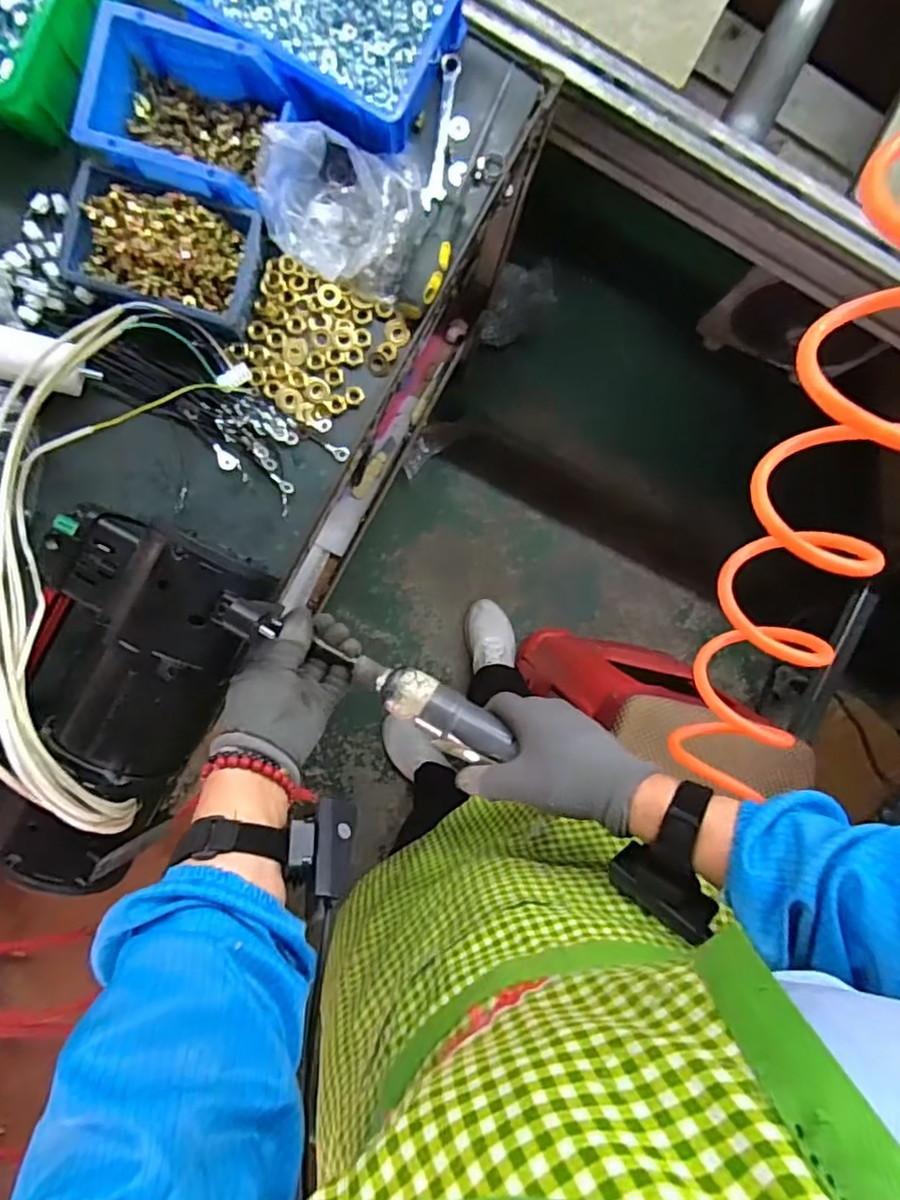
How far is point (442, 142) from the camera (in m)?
0.529
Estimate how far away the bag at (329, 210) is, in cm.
49.6
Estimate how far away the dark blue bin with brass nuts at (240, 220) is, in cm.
49.5
